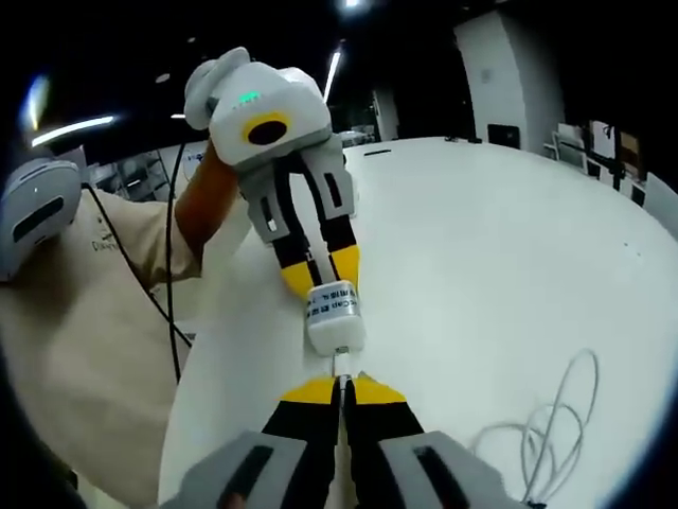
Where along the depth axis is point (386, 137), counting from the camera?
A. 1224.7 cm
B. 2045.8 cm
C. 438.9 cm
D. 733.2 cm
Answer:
C
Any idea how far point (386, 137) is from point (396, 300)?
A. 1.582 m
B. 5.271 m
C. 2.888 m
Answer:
B
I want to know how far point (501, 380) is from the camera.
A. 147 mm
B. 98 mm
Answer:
B
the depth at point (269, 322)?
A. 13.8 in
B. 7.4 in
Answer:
B
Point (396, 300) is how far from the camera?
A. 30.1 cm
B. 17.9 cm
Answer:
B
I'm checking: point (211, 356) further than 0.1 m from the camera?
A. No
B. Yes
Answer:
B
